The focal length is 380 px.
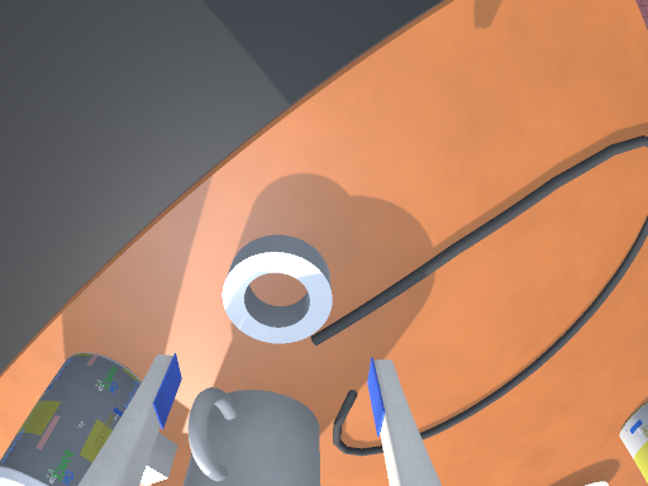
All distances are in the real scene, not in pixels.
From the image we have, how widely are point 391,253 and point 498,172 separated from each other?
6.9 cm

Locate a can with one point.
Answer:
(65, 433)

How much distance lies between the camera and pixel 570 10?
139 mm

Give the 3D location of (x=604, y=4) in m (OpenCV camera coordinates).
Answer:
(0.157, -0.126, 0.136)

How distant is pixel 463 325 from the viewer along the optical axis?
215mm

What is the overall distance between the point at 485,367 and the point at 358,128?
0.590 feet

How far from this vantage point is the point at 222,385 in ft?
0.748

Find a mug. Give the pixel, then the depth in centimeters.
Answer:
(253, 467), 17.6 centimeters

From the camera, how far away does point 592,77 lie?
154 mm

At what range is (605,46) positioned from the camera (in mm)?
146

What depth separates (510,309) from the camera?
0.212m

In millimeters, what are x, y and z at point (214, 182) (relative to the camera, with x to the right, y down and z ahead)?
(-52, -29, 171)

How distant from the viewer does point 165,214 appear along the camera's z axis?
0.177 metres

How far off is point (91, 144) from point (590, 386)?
95.8 cm

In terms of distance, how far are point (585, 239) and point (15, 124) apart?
1081 mm

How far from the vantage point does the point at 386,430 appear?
0.097m
